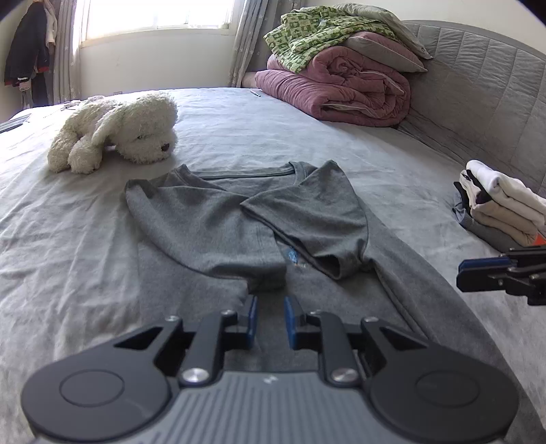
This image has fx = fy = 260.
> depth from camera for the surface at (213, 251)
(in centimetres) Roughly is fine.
Roughly 24 centimetres
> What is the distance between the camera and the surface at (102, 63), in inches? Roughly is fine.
Roughly 58 inches
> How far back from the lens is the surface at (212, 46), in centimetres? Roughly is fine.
Roughly 178 centimetres
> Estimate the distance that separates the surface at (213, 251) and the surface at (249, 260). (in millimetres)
Roughly 44 millimetres
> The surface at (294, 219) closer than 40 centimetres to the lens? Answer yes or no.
Yes
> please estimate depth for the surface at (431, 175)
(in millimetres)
Roughly 566 millimetres
